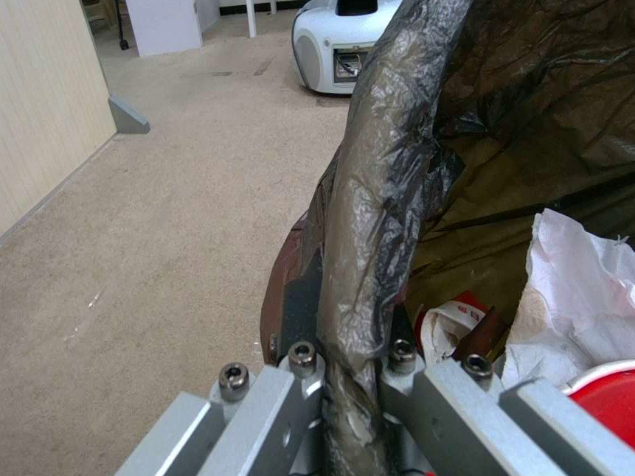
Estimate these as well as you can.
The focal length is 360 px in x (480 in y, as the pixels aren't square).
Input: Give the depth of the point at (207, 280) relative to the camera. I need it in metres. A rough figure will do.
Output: Its depth is about 0.79 metres.
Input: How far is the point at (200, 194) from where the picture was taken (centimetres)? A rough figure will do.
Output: I'd say 101 centimetres.
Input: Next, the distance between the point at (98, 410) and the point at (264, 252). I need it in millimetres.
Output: Roughly 397 millimetres.
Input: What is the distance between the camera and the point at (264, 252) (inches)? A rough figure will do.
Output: The point at (264, 252) sits about 33 inches away.
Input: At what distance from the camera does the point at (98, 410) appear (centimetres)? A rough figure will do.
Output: 60 centimetres or so.
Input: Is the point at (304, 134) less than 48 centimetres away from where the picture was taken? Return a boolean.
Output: False
